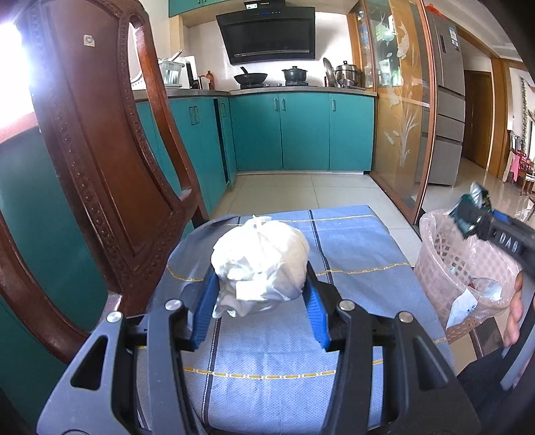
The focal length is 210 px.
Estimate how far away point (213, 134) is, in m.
1.276
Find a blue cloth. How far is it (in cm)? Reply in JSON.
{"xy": [260, 375], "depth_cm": 18.2}
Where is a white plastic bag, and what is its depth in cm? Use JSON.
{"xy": [259, 262], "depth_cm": 9.4}
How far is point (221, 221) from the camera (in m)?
0.463
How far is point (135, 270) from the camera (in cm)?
20.8
